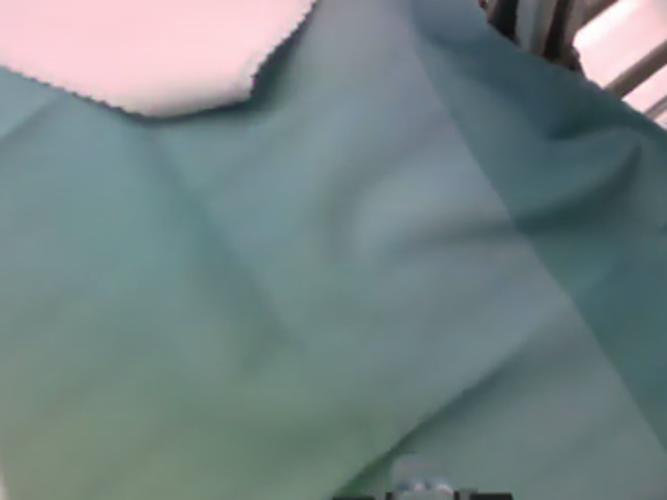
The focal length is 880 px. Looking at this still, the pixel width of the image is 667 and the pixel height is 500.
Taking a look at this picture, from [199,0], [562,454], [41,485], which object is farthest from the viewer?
[199,0]

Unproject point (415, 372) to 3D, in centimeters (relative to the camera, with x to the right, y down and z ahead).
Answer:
(3.7, 5.6, 40.0)

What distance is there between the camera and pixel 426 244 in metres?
0.411

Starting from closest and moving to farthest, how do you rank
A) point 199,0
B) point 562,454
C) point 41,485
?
point 562,454 < point 41,485 < point 199,0

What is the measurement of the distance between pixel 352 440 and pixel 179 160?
0.517ft

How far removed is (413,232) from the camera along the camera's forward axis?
41.3cm

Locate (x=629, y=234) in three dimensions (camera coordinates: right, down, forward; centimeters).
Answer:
(13.7, -0.7, 39.6)

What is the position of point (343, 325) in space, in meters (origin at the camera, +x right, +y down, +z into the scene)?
(0.005, 0.035, 0.409)

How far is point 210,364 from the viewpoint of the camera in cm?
41.4

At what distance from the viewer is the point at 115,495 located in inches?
16.09

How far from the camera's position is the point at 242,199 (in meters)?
0.428

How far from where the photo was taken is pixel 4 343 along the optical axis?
429 millimetres

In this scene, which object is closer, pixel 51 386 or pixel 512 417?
pixel 512 417

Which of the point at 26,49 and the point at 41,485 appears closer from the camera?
the point at 41,485

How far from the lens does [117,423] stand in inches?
16.34

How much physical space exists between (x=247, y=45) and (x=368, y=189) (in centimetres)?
9.1

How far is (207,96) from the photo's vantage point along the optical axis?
0.431 metres

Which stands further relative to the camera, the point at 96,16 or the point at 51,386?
the point at 96,16

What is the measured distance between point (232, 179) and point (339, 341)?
9.4cm

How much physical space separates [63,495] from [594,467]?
0.784 ft

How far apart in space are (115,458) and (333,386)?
10.3cm

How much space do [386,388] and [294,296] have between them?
0.199 ft

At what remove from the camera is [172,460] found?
40.8 centimetres
